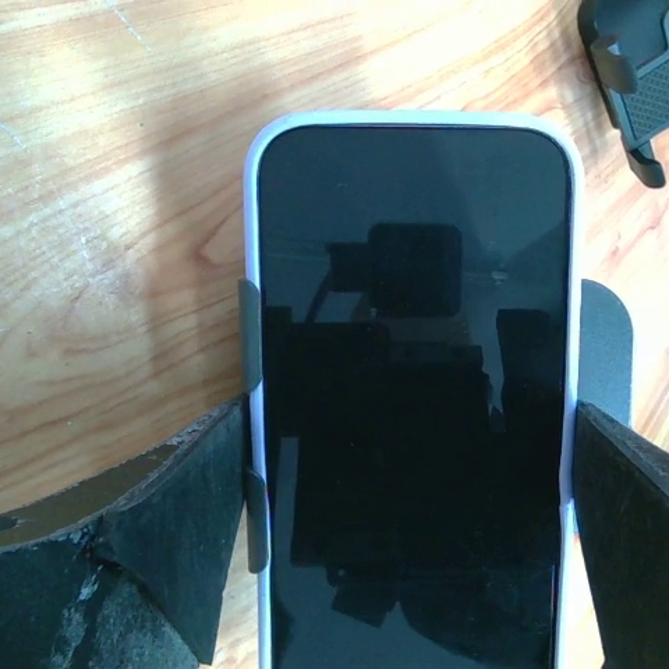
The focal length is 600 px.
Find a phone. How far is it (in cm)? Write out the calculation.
Pixel: (409, 209)
Edges: (252, 390), (574, 390)
Apparent size = 574 - 252 = 322 px
Physical size ≈ 7.4 cm
Distance from the camera = focal length · physical size / apparent size = 600 · 7.4 / 322 = 13.8 cm
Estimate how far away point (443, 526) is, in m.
0.141
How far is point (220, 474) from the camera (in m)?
0.117
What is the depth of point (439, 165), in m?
0.133
